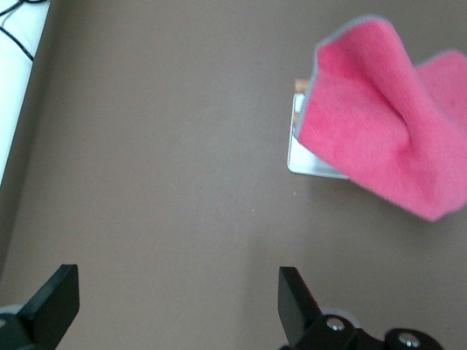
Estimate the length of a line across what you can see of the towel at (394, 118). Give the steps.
Actual size ≈ 12.8 cm
Edges: (365, 187), (419, 63)
Apparent size = √((419 - 365)² + (187 - 63)²) = 135 px
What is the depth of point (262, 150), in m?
0.433
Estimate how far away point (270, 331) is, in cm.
39.2
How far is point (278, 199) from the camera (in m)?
0.417
